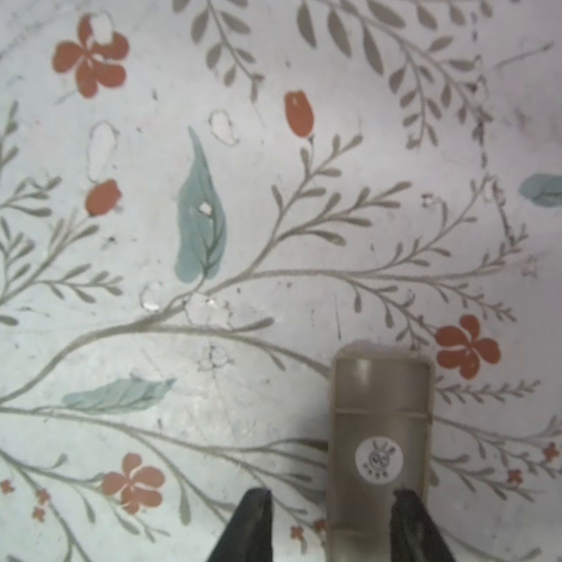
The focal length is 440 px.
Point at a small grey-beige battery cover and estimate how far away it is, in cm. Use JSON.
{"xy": [381, 378], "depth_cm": 9.8}
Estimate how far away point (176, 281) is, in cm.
10.3
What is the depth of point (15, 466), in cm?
11.2
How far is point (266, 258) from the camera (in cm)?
10.2
